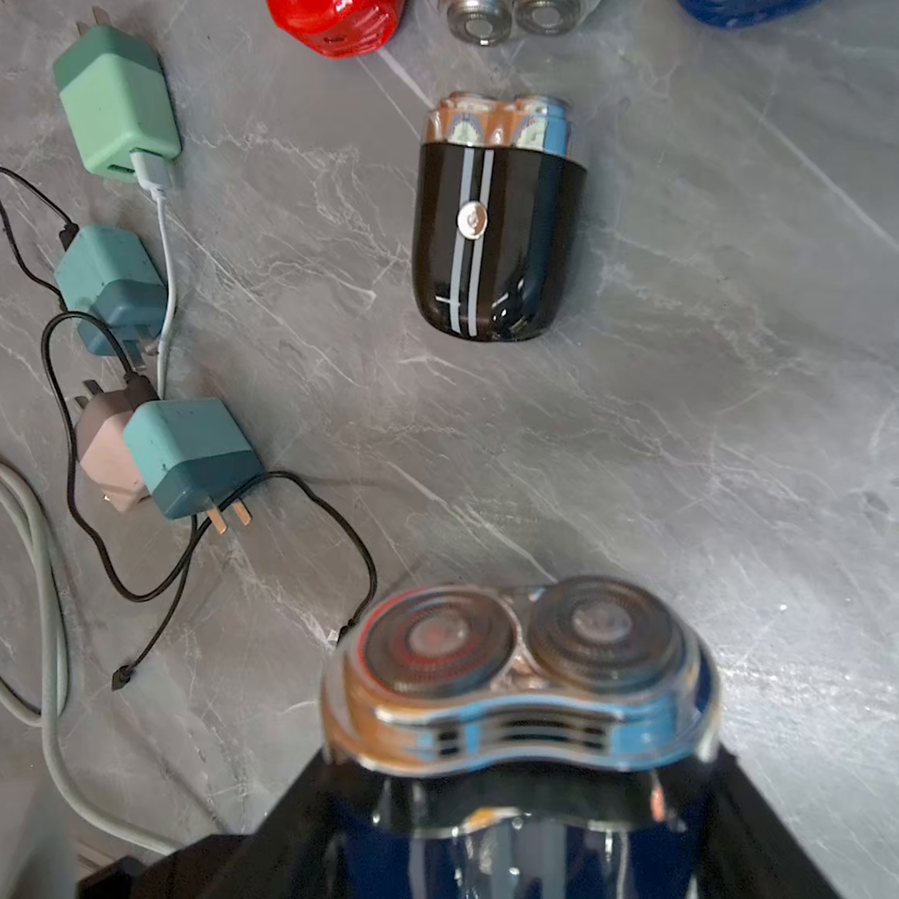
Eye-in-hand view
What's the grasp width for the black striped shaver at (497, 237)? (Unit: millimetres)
Somewhere near 52 millimetres.
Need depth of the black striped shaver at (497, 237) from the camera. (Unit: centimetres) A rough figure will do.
Estimated at 17 centimetres.
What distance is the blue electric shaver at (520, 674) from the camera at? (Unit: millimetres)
The blue electric shaver at (520, 674) sits about 69 millimetres away.
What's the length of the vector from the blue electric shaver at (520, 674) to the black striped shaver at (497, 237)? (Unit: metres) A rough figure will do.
Close to 0.13 metres.
